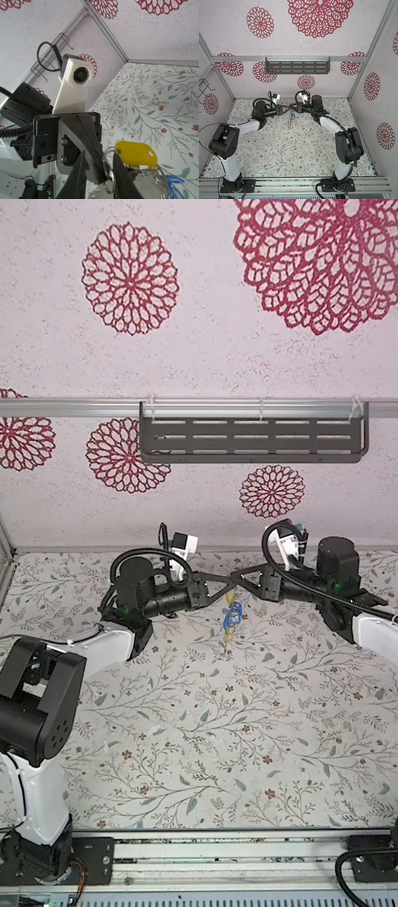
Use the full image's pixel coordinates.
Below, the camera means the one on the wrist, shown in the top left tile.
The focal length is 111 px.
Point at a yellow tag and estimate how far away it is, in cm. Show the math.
Location: (135, 156)
Endpoints: (115, 152), (157, 157)
Size in the image = √((157 - 115)² + (157 - 152)²) = 42 px
Actual size ≈ 4.1 cm
Distance = focal length × actual size / size in the image = 111 × 4.1 / 42 = 10.8 cm
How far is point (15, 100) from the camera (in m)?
0.18
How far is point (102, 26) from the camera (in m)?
0.65
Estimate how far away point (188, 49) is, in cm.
39.7
